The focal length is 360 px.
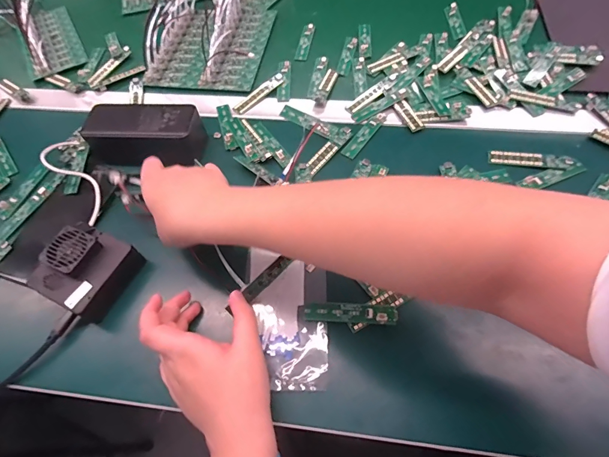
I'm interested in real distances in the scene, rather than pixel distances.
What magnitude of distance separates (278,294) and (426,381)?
15.6 centimetres

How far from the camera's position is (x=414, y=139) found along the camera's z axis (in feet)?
1.459

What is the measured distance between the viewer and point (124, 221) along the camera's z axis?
39.1 cm

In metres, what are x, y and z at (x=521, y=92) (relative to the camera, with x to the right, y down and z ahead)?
(0.273, -0.172, 0.458)

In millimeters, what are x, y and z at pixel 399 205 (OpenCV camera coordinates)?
(58, -14, 223)

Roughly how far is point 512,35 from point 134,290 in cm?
59.8

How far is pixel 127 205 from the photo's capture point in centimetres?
37.8

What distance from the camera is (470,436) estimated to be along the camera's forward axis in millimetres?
310

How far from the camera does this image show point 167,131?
1.334 ft

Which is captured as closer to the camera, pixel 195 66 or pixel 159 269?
pixel 159 269

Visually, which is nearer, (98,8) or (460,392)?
(460,392)

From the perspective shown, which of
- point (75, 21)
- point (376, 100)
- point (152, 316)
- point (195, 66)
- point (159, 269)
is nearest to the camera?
point (152, 316)

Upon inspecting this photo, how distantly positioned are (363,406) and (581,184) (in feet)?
1.090

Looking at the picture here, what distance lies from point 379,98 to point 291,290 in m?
0.284

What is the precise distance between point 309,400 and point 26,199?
1.289ft

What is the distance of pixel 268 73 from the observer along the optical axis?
1.698ft

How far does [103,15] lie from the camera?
616 millimetres

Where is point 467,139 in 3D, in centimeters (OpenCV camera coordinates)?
(19.7, -10.7, 43.9)

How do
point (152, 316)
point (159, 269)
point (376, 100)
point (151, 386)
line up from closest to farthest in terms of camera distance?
point (152, 316)
point (151, 386)
point (159, 269)
point (376, 100)

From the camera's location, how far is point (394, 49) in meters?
0.525

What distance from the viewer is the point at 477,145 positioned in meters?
0.434

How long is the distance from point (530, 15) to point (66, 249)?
67.8cm

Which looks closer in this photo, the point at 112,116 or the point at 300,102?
the point at 112,116
